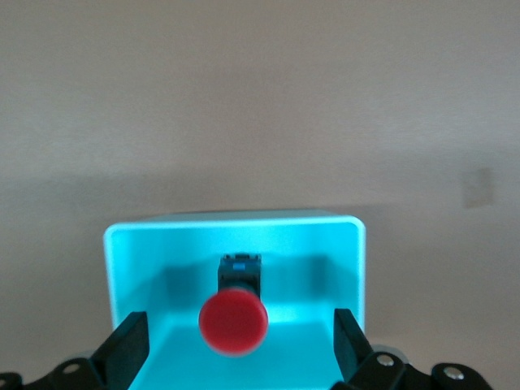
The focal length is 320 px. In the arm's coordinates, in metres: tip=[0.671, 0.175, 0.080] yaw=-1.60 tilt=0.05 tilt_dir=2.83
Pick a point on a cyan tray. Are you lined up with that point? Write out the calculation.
Cyan tray: at (236, 232)
Going straight down, the gripper lands at: (243, 314)
Gap right in the picture ≈ -0.011 m
Gap up in the picture ≈ 0.025 m
Picture right, in the arm's axes = (cos(yaw), sin(yaw)) = (cos(-1.60), sin(-1.60)) = (-0.029, -1.000)
Picture up, in the arm's axes = (-sin(yaw), cos(yaw)) = (1.000, -0.029)
Move = gap right * picture right + gap up * picture up = -0.011 * (-0.029, -1.000) + 0.025 * (1.000, -0.029) = (0.025, 0.010) m
Target = tip + move = (0.671, 0.175) + (0.025, 0.010) = (0.696, 0.185) m
Length of the move = sqrt(0.025^2 + 0.010^2) = 0.027 m
Lined up (within 0.02 m)? 0.027 >= 0.02, so no
